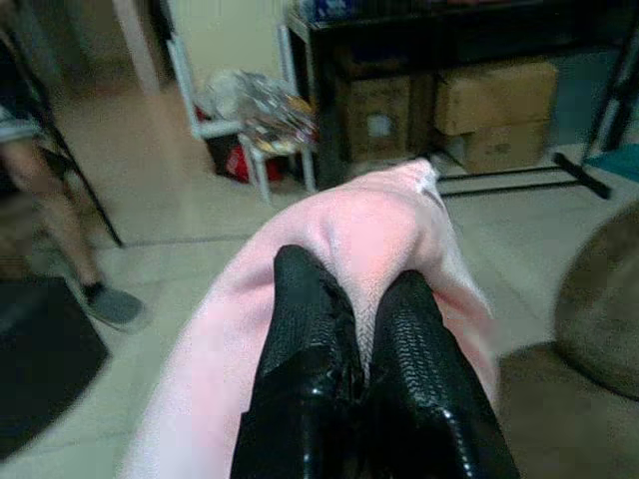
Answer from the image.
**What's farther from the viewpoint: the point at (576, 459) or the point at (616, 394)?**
The point at (616, 394) is further away.

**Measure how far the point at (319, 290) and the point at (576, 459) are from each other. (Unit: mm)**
Approximately 555 mm.

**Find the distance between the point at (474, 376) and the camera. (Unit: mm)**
It's 61 mm away.

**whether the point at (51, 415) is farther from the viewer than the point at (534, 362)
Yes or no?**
yes

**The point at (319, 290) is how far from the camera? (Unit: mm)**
Roughly 69 mm.

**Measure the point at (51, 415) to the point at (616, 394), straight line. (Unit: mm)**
They're about 1170 mm apart.

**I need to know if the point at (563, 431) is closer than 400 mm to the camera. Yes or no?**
no

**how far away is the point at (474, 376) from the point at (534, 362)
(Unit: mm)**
Best guess: 645 mm.

